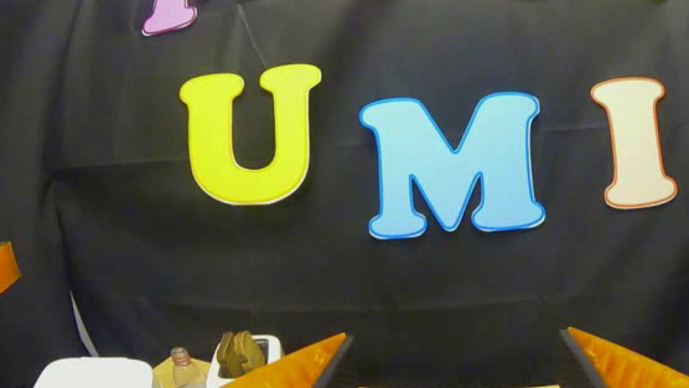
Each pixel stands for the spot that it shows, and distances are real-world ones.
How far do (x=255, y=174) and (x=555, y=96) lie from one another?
2.083ft

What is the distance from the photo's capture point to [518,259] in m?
0.715

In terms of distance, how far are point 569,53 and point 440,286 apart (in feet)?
2.000

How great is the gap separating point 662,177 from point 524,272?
14.85 inches

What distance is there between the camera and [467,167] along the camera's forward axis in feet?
2.391

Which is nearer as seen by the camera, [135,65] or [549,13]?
[549,13]

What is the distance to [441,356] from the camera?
755 mm

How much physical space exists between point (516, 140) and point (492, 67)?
0.175 meters

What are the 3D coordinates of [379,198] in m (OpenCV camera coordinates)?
(0.068, 0.011, 0.769)

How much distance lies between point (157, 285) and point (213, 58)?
615 millimetres

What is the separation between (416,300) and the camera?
0.762m

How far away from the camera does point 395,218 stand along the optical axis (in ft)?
2.500

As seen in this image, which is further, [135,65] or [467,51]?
[135,65]

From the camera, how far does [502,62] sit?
70.9cm

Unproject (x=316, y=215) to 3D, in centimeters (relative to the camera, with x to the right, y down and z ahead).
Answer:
(-5.7, 4.8, 79.8)

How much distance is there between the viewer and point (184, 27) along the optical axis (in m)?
0.862

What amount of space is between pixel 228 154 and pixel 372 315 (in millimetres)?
476

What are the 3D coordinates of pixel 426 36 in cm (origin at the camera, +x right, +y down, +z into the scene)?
(15.3, -36.2, 73.8)

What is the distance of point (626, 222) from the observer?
65.5cm

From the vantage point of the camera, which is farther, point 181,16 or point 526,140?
point 181,16

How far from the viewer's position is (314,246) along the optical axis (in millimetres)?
801
